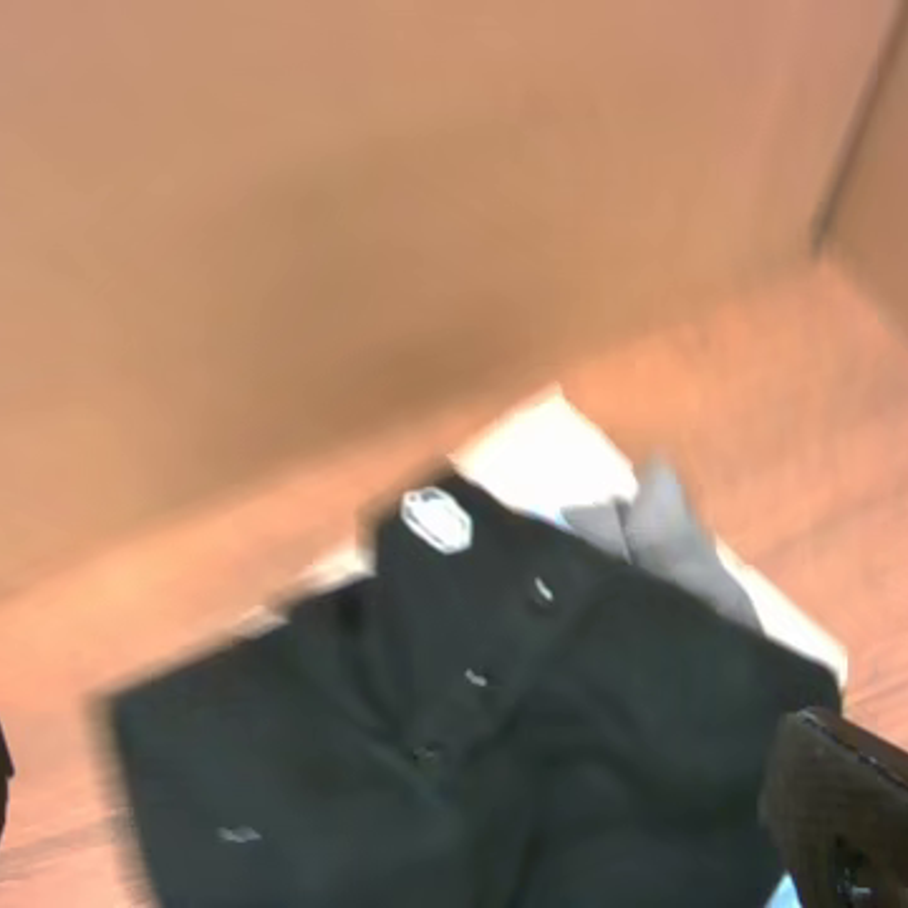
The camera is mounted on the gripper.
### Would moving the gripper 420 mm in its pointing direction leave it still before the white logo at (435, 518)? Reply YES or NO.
NO.

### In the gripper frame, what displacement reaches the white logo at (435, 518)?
Right: 21 mm, then down: 121 mm, then forward: 271 mm.

